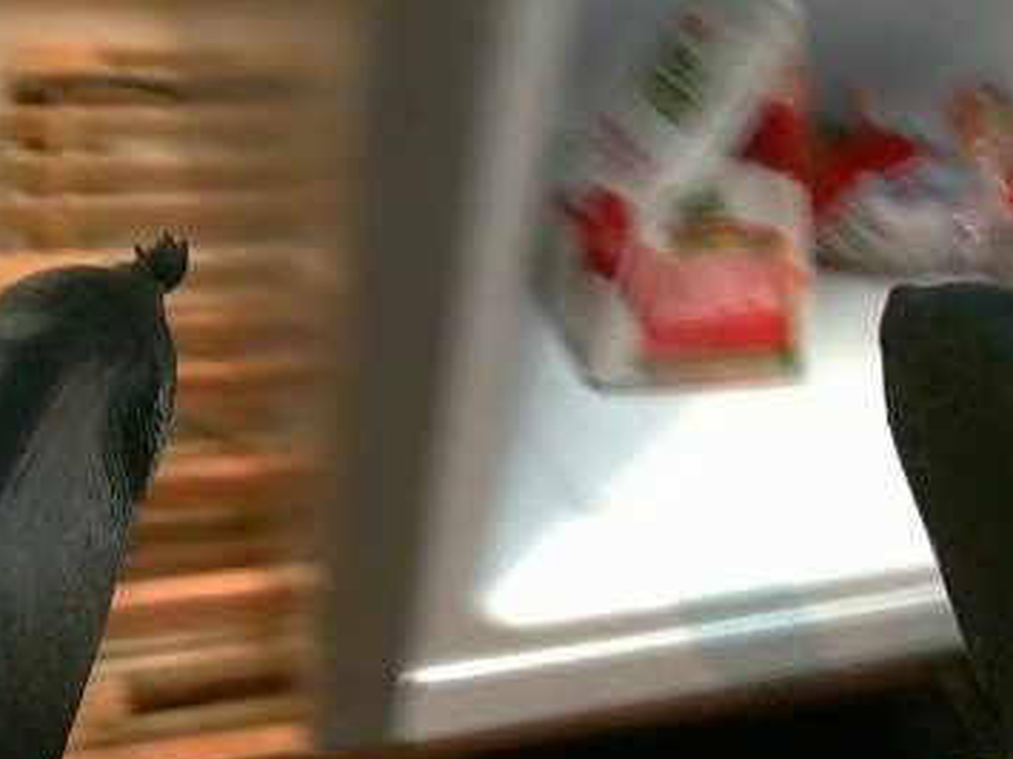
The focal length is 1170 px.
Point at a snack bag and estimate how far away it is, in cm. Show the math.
Location: (677, 286)
Edges: (680, 1), (680, 380)
Span in pixels = 380 - 1 = 379 px
Real span ≈ 11.2 cm
Depth = focal length * real span / span in pixels = 1170 * 11.2 / 379 = 34.6 cm
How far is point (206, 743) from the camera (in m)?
0.27
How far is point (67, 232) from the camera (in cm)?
46.5
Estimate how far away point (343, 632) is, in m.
0.25
